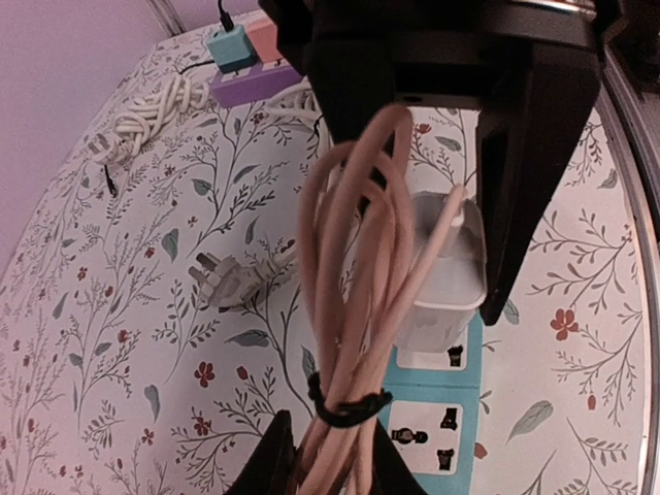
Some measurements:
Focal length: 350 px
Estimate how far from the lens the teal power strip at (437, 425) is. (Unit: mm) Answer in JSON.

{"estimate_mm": 140}

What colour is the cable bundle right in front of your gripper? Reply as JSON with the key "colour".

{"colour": "pink"}

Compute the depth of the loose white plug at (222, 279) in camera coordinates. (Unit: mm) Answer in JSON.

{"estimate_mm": 214}

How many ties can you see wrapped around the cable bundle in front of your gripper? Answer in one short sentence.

There is one tie wrapped around the cable bundle.

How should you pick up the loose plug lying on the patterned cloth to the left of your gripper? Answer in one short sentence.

Grip it by its solid body rather than pulling on the cord or squeezing the prongs.

